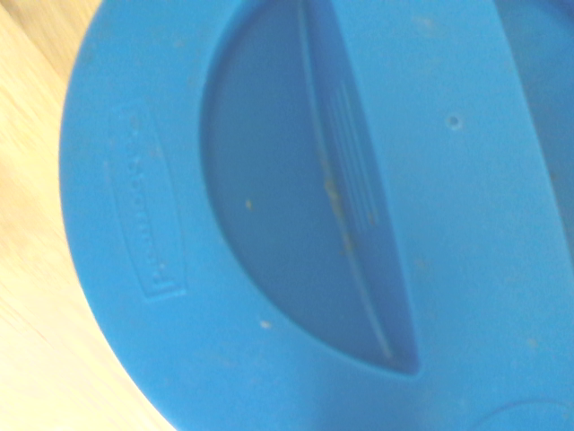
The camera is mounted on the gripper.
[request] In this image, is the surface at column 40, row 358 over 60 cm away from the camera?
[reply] No.
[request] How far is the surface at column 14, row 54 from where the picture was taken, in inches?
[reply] ~12 in.
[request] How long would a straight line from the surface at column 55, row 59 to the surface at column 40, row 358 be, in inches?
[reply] ~9 in.
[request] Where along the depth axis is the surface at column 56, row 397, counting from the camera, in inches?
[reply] ~17 in.
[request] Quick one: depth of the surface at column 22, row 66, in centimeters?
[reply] ~32 cm.
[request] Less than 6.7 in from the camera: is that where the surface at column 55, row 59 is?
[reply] No.
